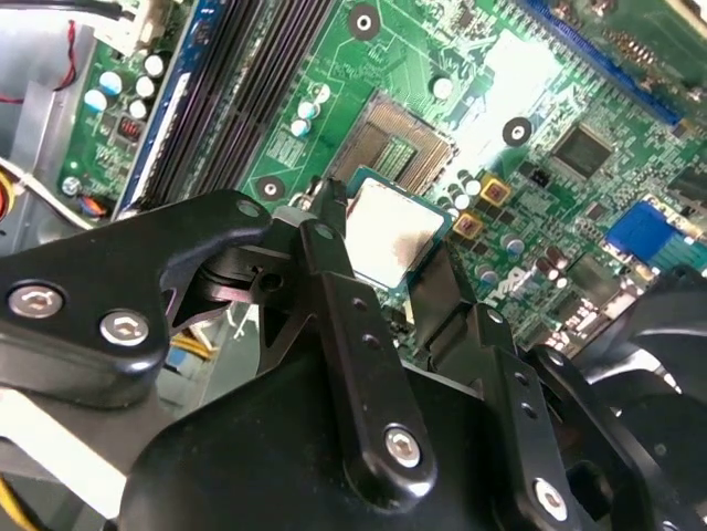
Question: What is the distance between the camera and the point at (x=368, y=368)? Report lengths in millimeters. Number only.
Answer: 74

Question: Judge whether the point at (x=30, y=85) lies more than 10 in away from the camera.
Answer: No.

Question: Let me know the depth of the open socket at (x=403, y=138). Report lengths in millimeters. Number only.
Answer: 179

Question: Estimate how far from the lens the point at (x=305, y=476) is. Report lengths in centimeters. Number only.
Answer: 5.9

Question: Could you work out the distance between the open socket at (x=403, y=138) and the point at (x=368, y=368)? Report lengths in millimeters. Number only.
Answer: 127

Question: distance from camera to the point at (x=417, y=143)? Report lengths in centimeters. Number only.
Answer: 18.0

